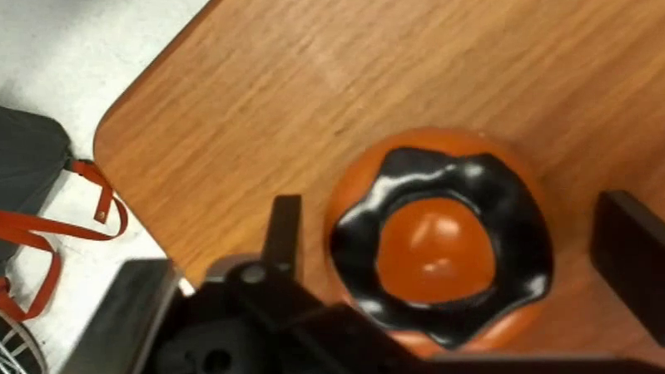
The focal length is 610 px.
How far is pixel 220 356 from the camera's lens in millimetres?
116

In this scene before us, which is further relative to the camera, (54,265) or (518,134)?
(54,265)

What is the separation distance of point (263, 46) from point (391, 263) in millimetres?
77

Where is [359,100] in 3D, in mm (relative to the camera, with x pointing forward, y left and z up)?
(179, -8, 26)

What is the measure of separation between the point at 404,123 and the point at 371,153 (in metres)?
0.02

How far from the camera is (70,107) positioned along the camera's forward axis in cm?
110.5

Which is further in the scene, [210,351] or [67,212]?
[67,212]

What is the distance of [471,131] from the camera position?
172 mm

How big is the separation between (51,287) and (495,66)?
1265 mm

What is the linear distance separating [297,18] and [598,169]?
96mm

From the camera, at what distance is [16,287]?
1282 millimetres

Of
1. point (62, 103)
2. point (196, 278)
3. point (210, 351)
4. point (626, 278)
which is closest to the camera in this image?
point (210, 351)

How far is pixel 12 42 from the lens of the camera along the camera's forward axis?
3.635 ft

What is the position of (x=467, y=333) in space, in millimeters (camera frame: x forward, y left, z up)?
(154, -34, -37)

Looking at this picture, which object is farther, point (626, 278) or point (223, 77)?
point (223, 77)

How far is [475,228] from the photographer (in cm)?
14.7

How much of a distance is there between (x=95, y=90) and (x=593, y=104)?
1051 millimetres

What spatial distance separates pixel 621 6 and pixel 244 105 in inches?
4.34

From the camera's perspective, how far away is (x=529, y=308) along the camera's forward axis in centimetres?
15.5

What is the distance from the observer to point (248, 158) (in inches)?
7.47

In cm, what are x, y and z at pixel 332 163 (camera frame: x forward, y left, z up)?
(18.4, 0.0, 0.7)

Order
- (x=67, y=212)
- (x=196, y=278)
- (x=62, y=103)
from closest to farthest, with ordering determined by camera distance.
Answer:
(x=196, y=278) < (x=62, y=103) < (x=67, y=212)

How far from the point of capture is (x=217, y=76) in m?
0.19
